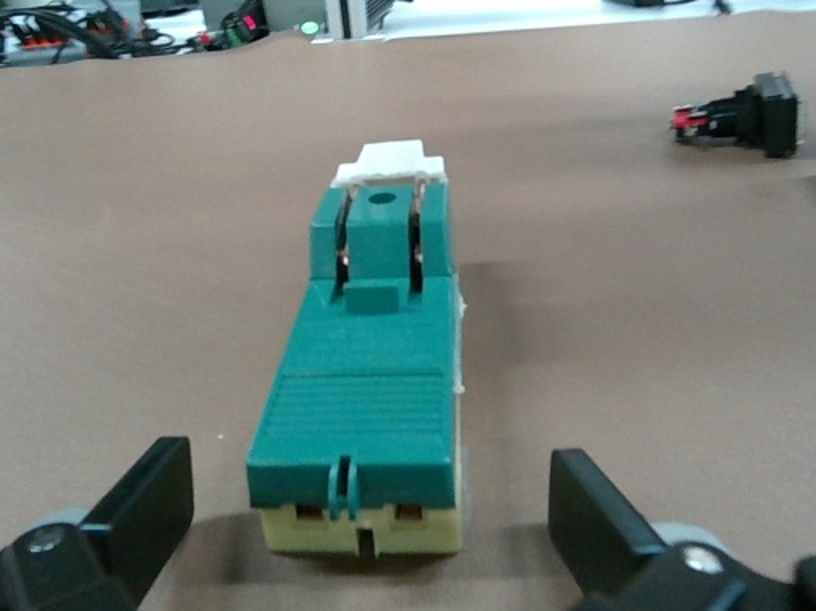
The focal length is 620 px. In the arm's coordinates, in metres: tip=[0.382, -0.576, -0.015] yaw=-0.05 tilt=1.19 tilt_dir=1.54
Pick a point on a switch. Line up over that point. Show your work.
Switch: at (364, 395)
Where the gripper would land: (374, 474)
Offset right in the picture ~ 0.001 m
Offset up in the picture ~ -0.010 m (measured parallel to the ground, though from here the point appears above the landing spot)
Picture right, in the arm's axes = (cos(yaw), sin(yaw)) = (cos(-0.05), sin(-0.05)) = (0.999, -0.050)
Picture up, in the arm's axes = (-sin(yaw), cos(yaw)) = (0.050, 0.999)
Move = offset right * picture right + offset up * picture up = 0.001 * (0.999, -0.050) + (-0.010) * (0.050, 0.999) = (0.000, -0.010) m
New position = tip + move = (0.382, -0.576) + (0.000, -0.010) = (0.382, -0.586) m
Length of the move = sqrt(0.000**2 + (-0.010)**2) = 0.010 m
Lined up before the move (within 0.02 m)? 0.010 < 0.02, so yes
